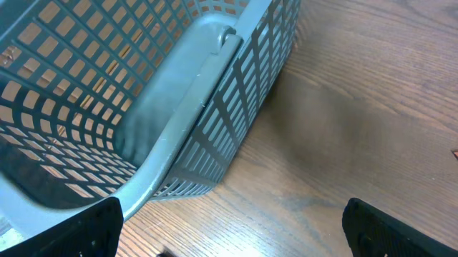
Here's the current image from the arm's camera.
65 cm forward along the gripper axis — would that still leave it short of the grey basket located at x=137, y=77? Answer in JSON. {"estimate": false}
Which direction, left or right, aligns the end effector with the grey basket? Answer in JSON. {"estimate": "left"}
